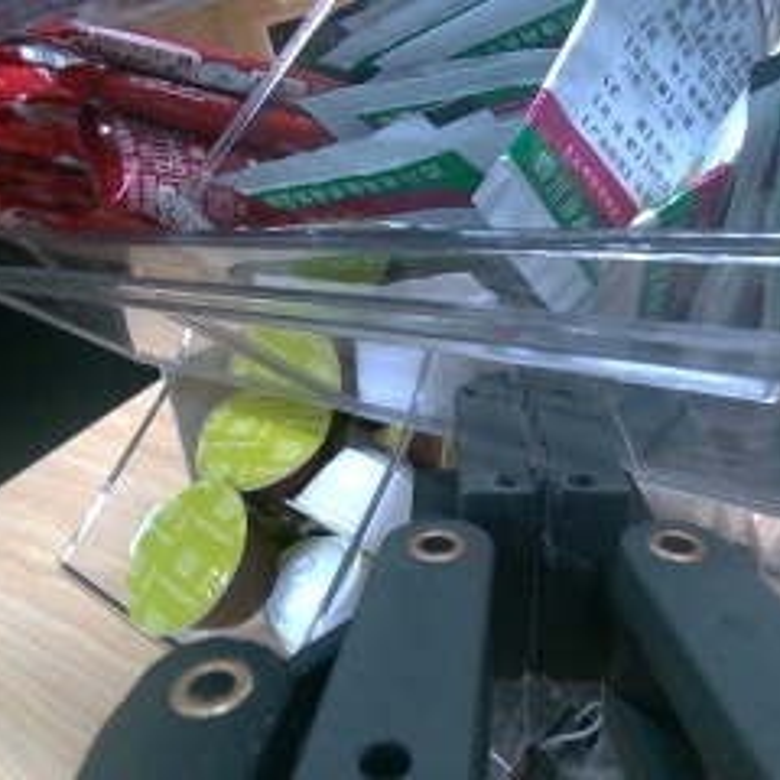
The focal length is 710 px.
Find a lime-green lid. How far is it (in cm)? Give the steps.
Location: (190, 544)
Edges: (147, 631), (221, 483)
Apparent size = √((221 - 147)² + (631 - 483)²) = 165 px
Actual size ≈ 5.2 cm
Distance = focal length · actual size / apparent size = 710 · 5.2 / 165 = 22.4 cm
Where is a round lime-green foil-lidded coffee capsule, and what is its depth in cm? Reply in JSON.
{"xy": [261, 440], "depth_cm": 25.7}
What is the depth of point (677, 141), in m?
0.13
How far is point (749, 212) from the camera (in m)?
0.11
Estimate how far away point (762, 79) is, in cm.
9.7
